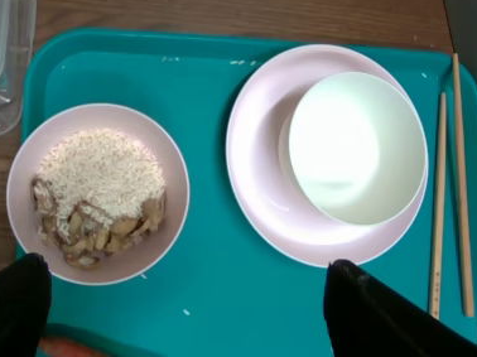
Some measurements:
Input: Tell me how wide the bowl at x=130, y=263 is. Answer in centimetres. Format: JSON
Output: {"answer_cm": 12.1}
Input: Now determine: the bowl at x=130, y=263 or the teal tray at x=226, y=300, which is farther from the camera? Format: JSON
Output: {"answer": "teal tray"}
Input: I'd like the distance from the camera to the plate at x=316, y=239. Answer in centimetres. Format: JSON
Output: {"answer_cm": 34.3}
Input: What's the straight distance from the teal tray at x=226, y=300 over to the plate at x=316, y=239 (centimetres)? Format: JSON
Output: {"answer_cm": 9.0}
